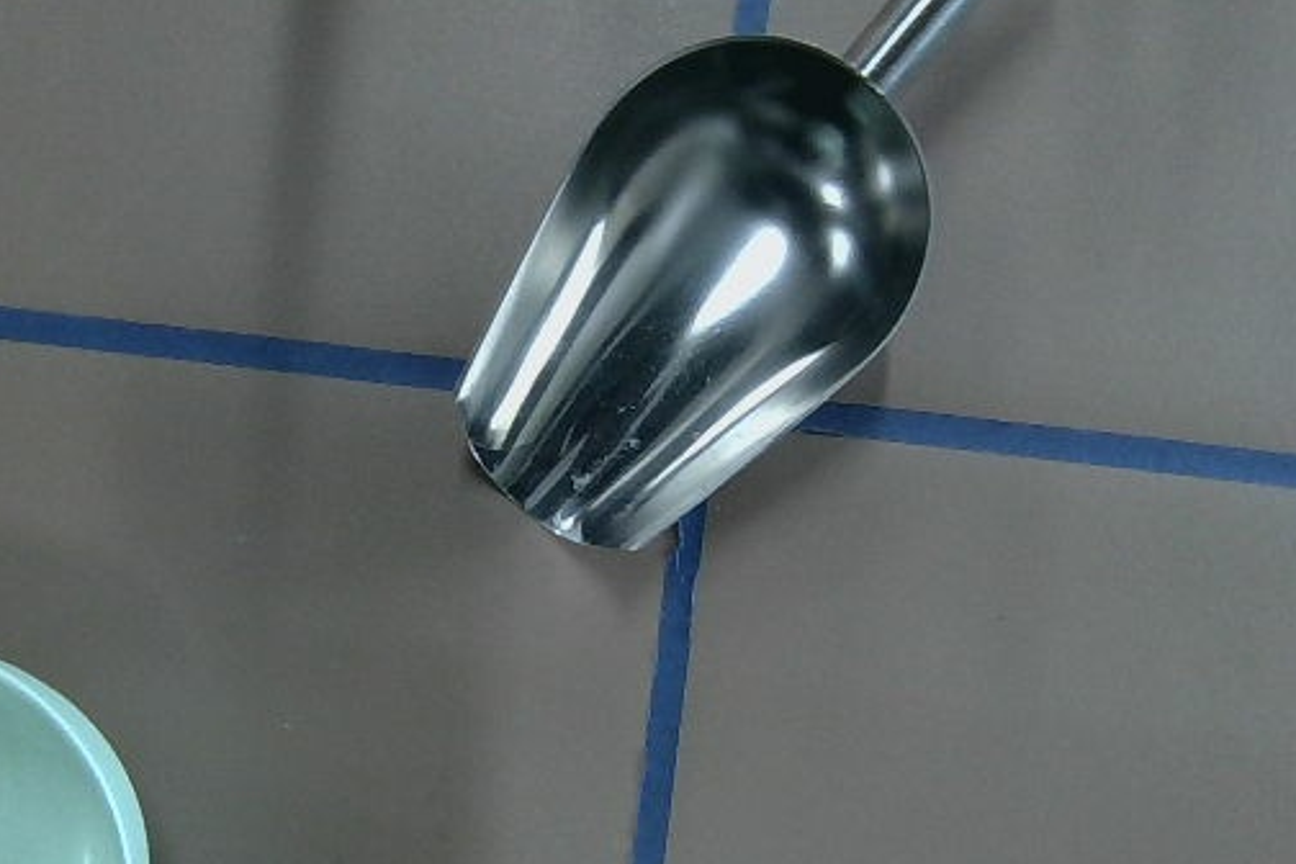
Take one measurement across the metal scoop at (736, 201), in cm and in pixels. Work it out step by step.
Physical span ≈ 9.6 cm
Endpoints: (597, 125), (910, 296)
Apparent span = sqrt((910 - 597)^2 + (296 - 125)^2) = 357 px
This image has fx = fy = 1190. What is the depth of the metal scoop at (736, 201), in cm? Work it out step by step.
Distance = focal length * physical span / apparent span = 1190 * 9.6 / 357 = 32.0 cm
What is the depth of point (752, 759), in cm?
35.5
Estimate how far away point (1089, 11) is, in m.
0.35
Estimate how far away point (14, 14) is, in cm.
36.2
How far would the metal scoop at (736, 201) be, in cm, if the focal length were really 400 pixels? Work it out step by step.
Distance = focal length * physical span / apparent span = 400 * 9.6 / 357 = 10.8 cm
